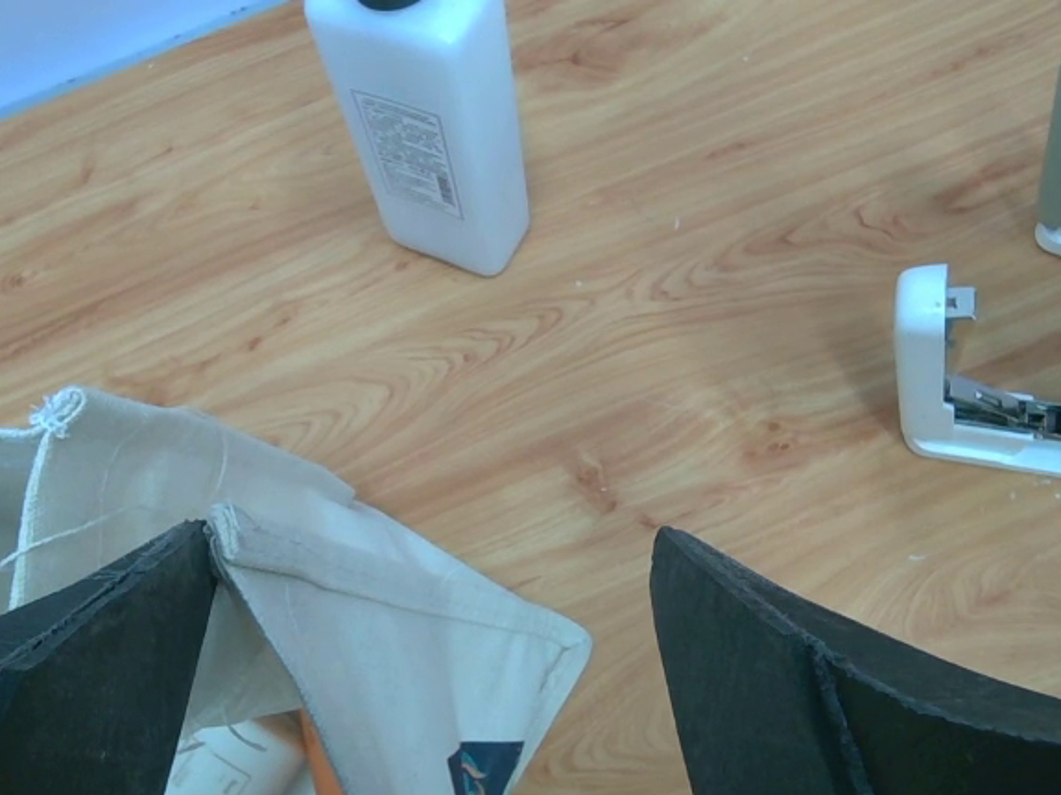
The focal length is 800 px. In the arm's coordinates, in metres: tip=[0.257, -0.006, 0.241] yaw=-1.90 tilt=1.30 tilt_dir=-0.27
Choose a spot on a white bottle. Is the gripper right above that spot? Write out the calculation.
White bottle: at (414, 54)
Going straight down, the gripper lands at: (534, 685)
Error right in the image ~ -0.026 m
Error up in the image ~ 0.224 m
Image right, in the arm's axes = (cos(yaw), sin(yaw)) = (cos(-1.90), sin(-1.90)) = (-0.323, -0.946)
Image up, in the arm's axes = (-sin(yaw), cos(yaw)) = (0.946, -0.323)
Move = error right * image right + error up * image up = -0.026 * (-0.323, -0.946) + 0.224 * (0.946, -0.323) = (0.220, -0.048) m
Goal = tip + move = (0.257, -0.006) + (0.220, -0.048) = (0.477, -0.054) m
Distance to move = sqrt(0.220**2 + (-0.048)**2) = 0.225 m
Lined up (within 0.02 m)? 0.225 >= 0.02, so no
